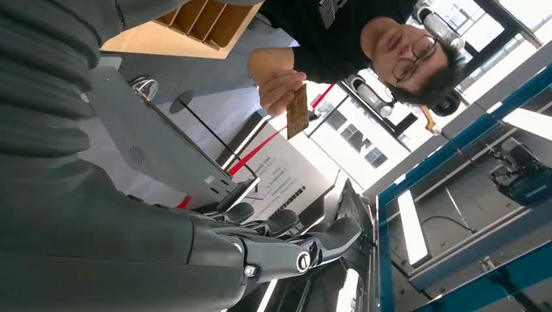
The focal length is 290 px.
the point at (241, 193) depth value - 61 in
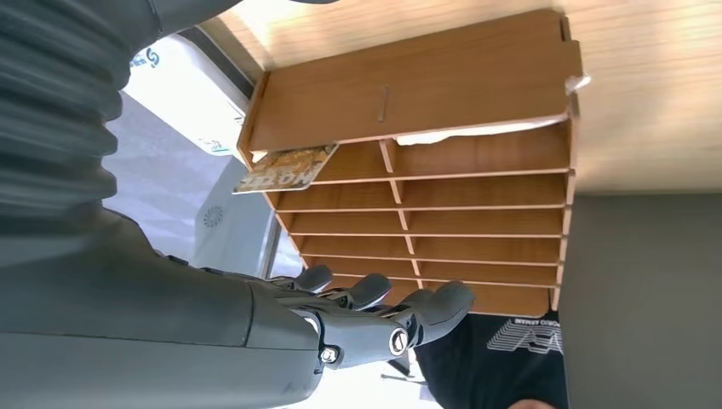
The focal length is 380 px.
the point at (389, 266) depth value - 12 in
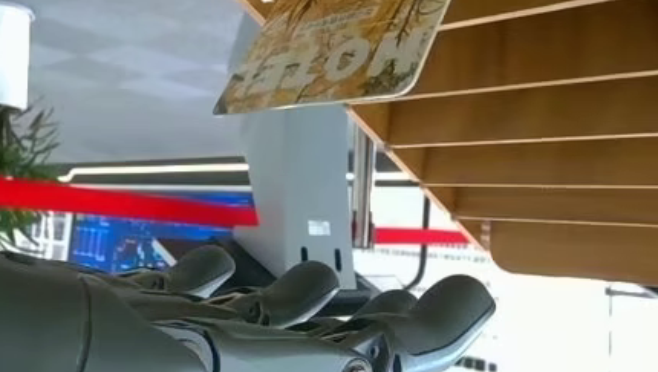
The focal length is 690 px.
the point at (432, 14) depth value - 5 in
